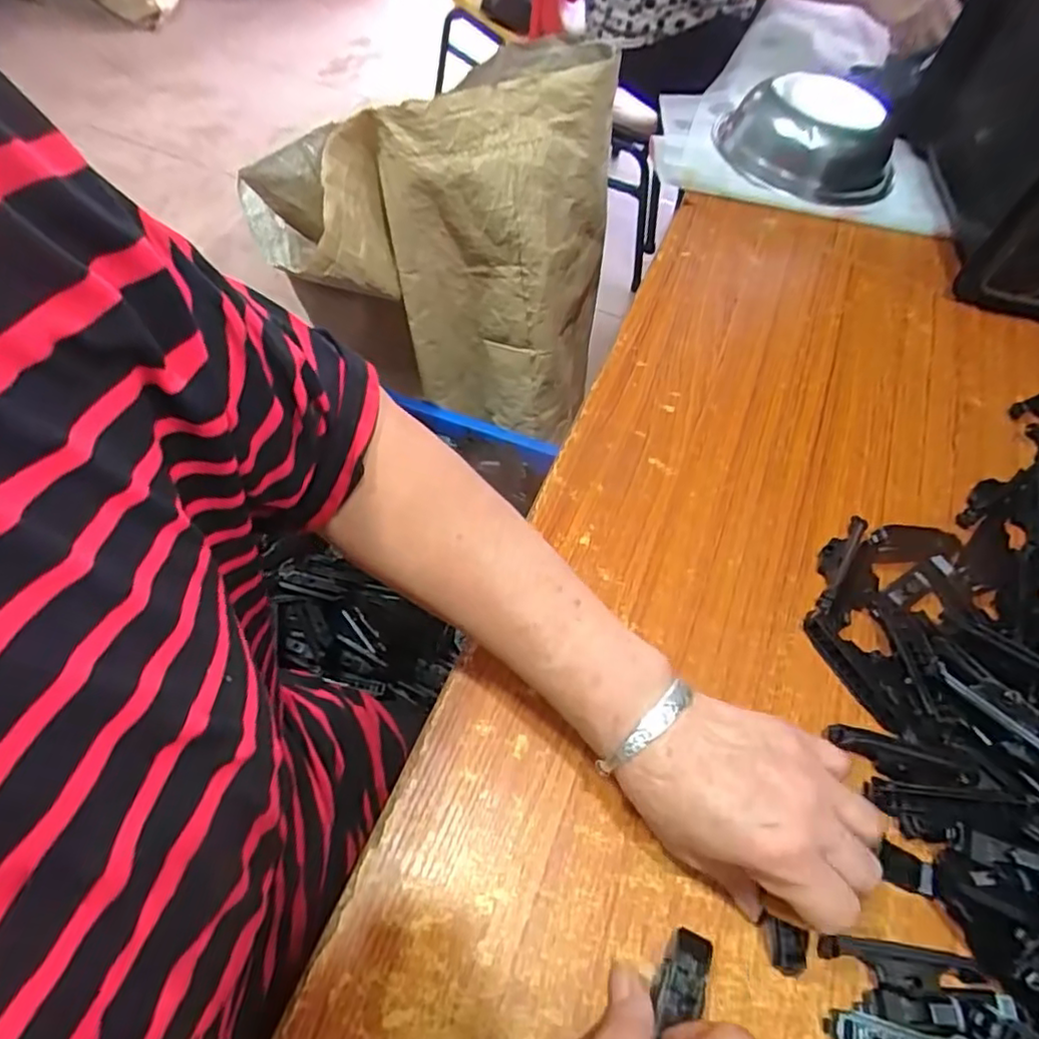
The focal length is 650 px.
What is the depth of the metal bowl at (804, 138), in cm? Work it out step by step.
Edge pixels: (713, 138), (895, 138)
Physical span ≈ 19.4 cm
Span in pixels = 895 − 713 = 182 px
Depth = focal length × physical span ÷ span in pixels = 650 × 19.4 ÷ 182 = 69.3 cm
